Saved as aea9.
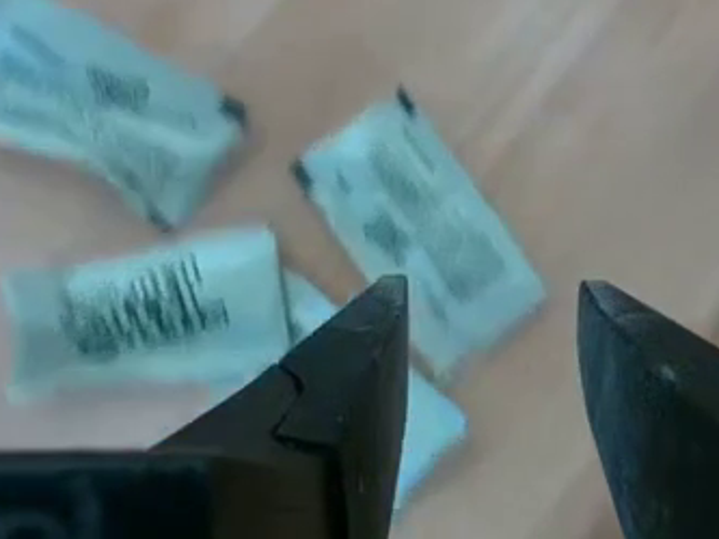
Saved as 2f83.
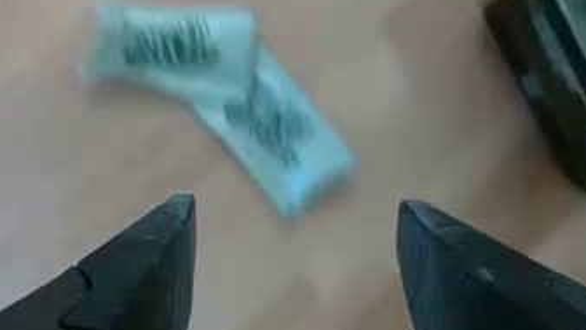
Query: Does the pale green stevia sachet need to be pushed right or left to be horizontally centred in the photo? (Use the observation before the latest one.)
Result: right
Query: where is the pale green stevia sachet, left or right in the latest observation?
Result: left
